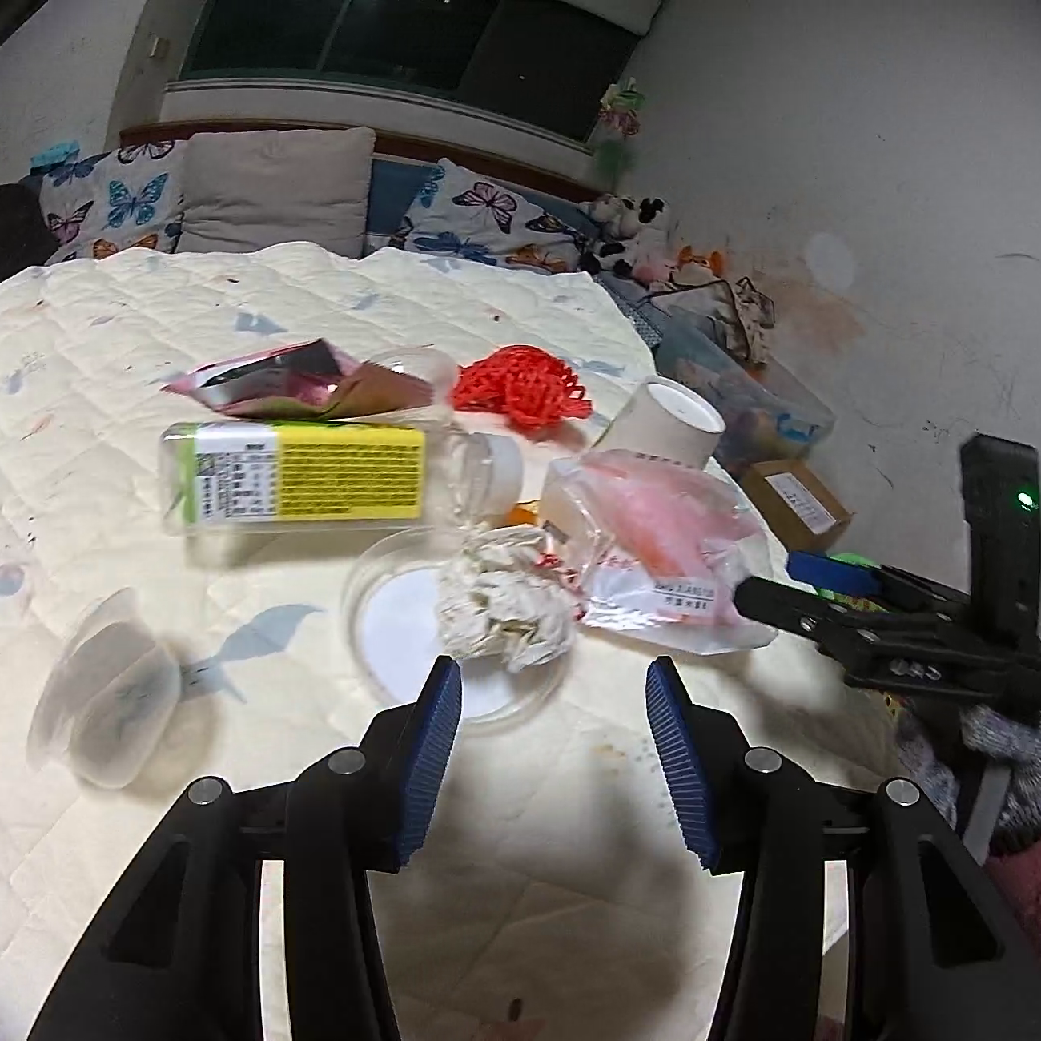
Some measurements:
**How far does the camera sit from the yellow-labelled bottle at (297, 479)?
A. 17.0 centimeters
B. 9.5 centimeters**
A.

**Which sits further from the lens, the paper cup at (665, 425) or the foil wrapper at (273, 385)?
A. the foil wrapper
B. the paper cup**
B.

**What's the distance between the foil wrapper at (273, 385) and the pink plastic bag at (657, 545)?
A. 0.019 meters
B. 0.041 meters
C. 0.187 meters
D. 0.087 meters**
C.

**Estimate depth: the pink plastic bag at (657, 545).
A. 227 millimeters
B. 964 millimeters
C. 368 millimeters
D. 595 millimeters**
A.

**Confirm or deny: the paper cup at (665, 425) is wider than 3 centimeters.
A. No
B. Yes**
B.

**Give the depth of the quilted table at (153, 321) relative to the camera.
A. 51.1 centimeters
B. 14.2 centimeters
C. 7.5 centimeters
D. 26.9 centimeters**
D.

